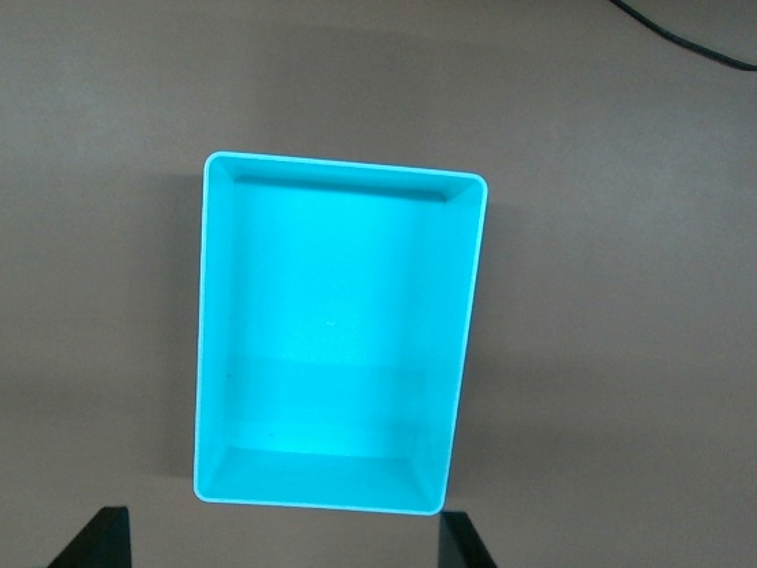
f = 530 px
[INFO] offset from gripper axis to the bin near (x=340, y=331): 1.3 in to the right, 0.4 in up.
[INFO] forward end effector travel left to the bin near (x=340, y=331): 16.2 in.
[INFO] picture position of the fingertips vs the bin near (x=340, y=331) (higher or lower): Lower.
